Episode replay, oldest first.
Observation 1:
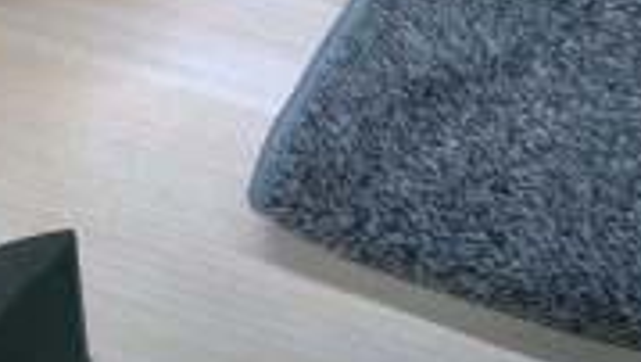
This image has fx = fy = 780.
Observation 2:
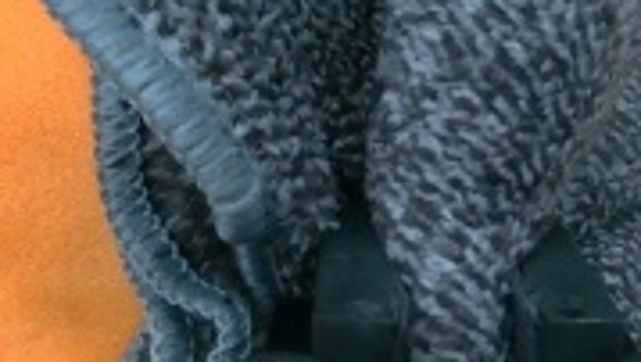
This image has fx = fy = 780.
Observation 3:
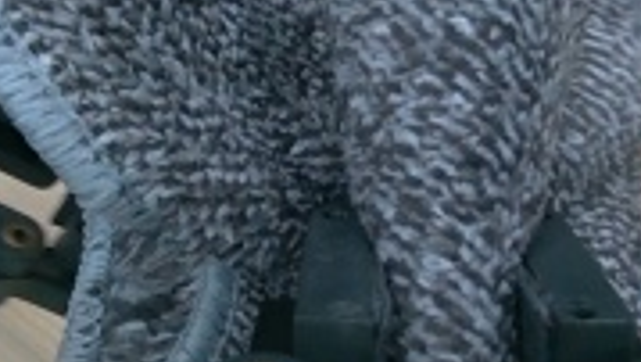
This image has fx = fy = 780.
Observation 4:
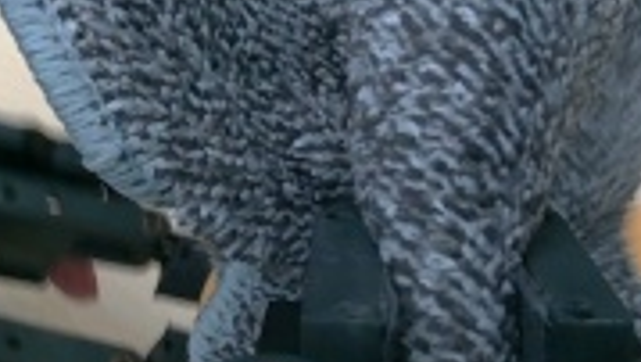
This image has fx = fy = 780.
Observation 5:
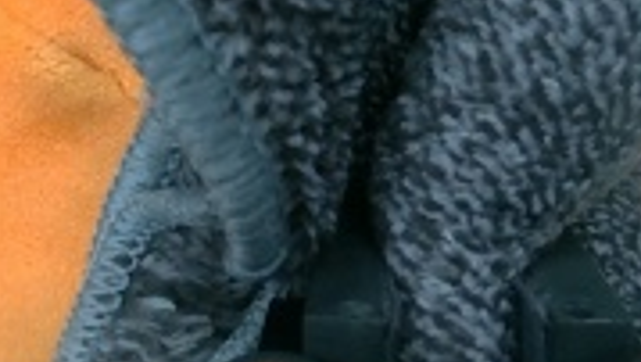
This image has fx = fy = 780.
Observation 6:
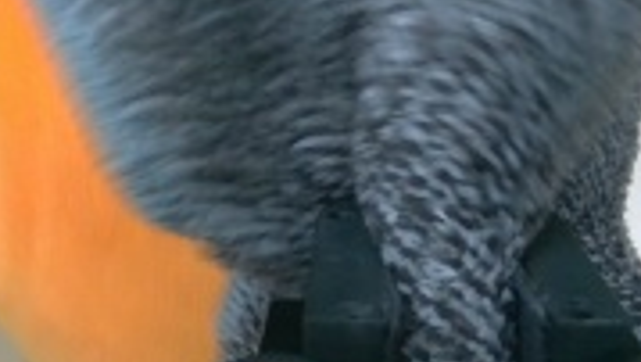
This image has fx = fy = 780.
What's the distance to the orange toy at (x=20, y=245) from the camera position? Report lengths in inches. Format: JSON {"estimate_in": 5.7}
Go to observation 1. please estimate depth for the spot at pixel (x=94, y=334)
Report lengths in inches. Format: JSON {"estimate_in": 6.5}
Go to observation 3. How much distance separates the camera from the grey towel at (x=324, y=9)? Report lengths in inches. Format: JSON {"estimate_in": 3.5}
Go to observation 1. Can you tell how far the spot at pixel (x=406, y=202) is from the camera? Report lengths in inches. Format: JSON {"estimate_in": 6.1}
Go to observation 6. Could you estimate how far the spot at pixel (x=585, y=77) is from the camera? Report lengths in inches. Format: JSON {"estimate_in": 3.2}
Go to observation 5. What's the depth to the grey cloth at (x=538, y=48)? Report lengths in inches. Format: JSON {"estimate_in": 2.9}
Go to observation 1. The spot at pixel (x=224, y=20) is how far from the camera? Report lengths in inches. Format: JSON {"estimate_in": 7.9}
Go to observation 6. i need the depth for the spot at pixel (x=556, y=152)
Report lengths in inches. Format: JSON {"estimate_in": 3.3}
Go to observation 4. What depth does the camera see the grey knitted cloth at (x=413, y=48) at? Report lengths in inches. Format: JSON {"estimate_in": 3.2}
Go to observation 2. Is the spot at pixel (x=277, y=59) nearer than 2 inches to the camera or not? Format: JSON {"estimate": false}
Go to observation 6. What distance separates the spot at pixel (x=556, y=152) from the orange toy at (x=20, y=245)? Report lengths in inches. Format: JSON {"estimate_in": 4.0}
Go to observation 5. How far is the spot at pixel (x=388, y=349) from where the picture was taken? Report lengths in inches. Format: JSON {"estimate_in": 2.9}
